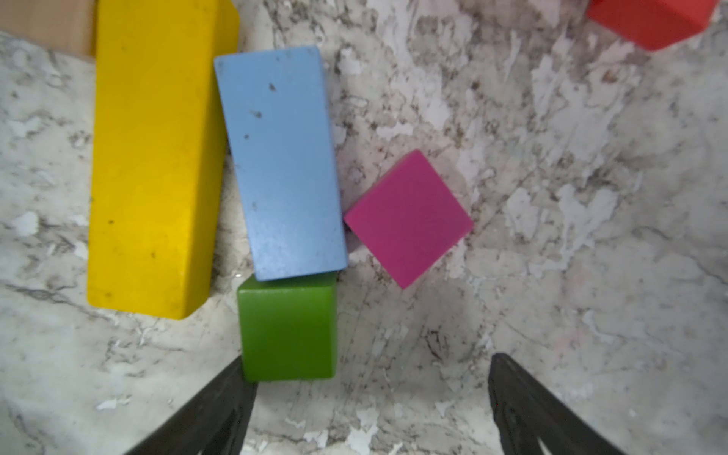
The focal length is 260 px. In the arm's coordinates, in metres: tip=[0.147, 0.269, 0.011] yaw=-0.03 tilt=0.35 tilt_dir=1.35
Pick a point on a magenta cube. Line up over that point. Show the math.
Magenta cube: at (408, 218)
Going straight down, the gripper lands at: (366, 360)
Gap right in the image: about 0.011 m
Gap up in the image: about 0.054 m
Image right, in the arm's axes = (cos(yaw), sin(yaw)) = (cos(-0.03), sin(-0.03)) = (1.000, -0.030)
Image up, in the arm's axes = (-sin(yaw), cos(yaw)) = (0.030, 1.000)
Move = gap right * image right + gap up * image up = 0.011 * (1.000, -0.030) + 0.054 * (0.030, 1.000) = (0.013, 0.054) m
Target = tip + move = (0.147, 0.269) + (0.013, 0.054) = (0.160, 0.323) m
Distance to move = sqrt(0.013^2 + 0.054^2) = 0.056 m
Lined up already (within 0.02 m)? 0.056 >= 0.02, so no
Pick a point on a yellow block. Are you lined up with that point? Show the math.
Yellow block: at (160, 127)
Going straight down, the gripper lands at: (366, 360)
Gap right in the image: about -0.059 m
Gap up in the image: about 0.077 m
Image right, in the arm's axes = (cos(yaw), sin(yaw)) = (cos(-0.03), sin(-0.03)) = (1.000, -0.030)
Image up, in the arm's axes = (-sin(yaw), cos(yaw)) = (0.030, 1.000)
Move = gap right * image right + gap up * image up = -0.059 * (1.000, -0.030) + 0.077 * (0.030, 1.000) = (-0.057, 0.079) m
Target = tip + move = (0.147, 0.269) + (-0.057, 0.079) = (0.090, 0.348) m
Distance to move = sqrt((-0.057)^2 + 0.079^2) = 0.097 m
Lined up (within 0.02 m)? 0.097 >= 0.02, so no
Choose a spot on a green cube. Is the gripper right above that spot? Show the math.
Green cube: at (286, 308)
Going straight down, the gripper lands at: (366, 360)
Gap right in the image: about -0.027 m
Gap up in the image: about 0.027 m
Image right, in the arm's axes = (cos(yaw), sin(yaw)) = (cos(-0.03), sin(-0.03)) = (1.000, -0.030)
Image up, in the arm's axes = (-sin(yaw), cos(yaw)) = (0.030, 1.000)
Move = gap right * image right + gap up * image up = -0.027 * (1.000, -0.030) + 0.027 * (0.030, 1.000) = (-0.026, 0.028) m
Target = tip + move = (0.147, 0.269) + (-0.026, 0.028) = (0.121, 0.297) m
Distance to move = sqrt((-0.026)^2 + 0.028^2) = 0.038 m
Lined up (within 0.02 m)? 0.038 >= 0.02, so no
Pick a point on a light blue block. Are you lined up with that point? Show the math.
Light blue block: at (271, 84)
Going straight down, the gripper lands at: (366, 360)
Gap right in the image: about -0.029 m
Gap up in the image: about 0.089 m
Image right, in the arm's axes = (cos(yaw), sin(yaw)) = (cos(-0.03), sin(-0.03)) = (1.000, -0.030)
Image up, in the arm's axes = (-sin(yaw), cos(yaw)) = (0.030, 1.000)
Move = gap right * image right + gap up * image up = -0.029 * (1.000, -0.030) + 0.089 * (0.030, 1.000) = (-0.026, 0.090) m
Target = tip + move = (0.147, 0.269) + (-0.026, 0.090) = (0.121, 0.359) m
Distance to move = sqrt((-0.026)^2 + 0.090^2) = 0.094 m
Lined up (within 0.02 m)? 0.094 >= 0.02, so no
